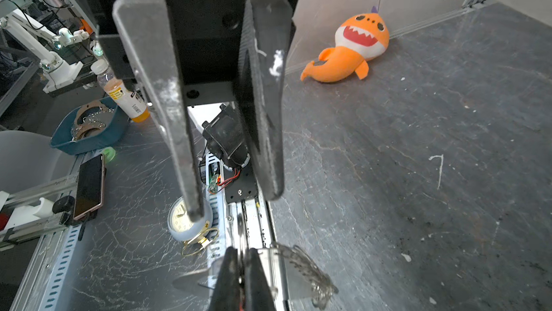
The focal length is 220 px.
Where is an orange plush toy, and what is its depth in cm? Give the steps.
Pixel: (363, 35)
Edges: (335, 41), (368, 69)
Size in the image = sqrt((368 - 335)^2 + (69 - 41)^2) = 43 px
Real size: about 10.9 cm
Depth = focal length * real size / size in the image = 220 * 10.9 / 43 = 55.8 cm
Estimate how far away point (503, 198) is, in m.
0.35
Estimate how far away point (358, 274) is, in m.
0.34
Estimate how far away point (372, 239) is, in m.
0.36
